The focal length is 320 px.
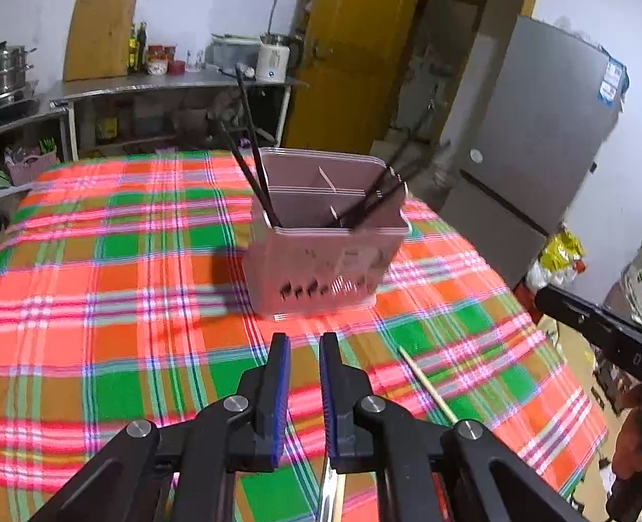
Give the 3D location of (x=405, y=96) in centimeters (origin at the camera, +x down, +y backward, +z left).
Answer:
(-197.1, -334.3, -103.1)

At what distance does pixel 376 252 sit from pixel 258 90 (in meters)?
1.67

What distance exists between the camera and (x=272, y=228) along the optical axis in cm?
25.3

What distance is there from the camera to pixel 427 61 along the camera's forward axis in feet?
10.48

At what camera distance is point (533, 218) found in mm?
1043

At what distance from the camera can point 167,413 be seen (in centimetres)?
21.3

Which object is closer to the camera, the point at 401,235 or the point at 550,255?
the point at 401,235

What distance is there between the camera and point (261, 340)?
11.58 inches

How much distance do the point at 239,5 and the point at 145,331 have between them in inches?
70.48

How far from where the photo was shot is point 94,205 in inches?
14.30

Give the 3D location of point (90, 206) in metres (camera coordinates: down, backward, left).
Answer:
(-0.078, -0.361, 0.328)

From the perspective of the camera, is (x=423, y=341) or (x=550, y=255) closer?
(x=423, y=341)

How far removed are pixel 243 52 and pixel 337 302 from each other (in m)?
1.49

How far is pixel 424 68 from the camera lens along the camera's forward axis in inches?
127.89

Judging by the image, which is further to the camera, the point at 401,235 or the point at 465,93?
the point at 465,93

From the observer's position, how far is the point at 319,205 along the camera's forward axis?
0.30 m

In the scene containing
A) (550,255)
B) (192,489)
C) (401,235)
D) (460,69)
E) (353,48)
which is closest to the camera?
(192,489)

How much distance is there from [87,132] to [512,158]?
185.4 centimetres

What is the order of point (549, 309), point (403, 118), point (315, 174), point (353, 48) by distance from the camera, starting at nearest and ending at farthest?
point (549, 309), point (315, 174), point (353, 48), point (403, 118)

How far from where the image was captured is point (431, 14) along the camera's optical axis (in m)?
2.66

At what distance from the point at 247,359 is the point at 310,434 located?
3.48 inches

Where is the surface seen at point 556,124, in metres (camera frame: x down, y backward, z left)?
(-0.504, -0.860, -0.888)

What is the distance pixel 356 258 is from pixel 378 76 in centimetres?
197.4
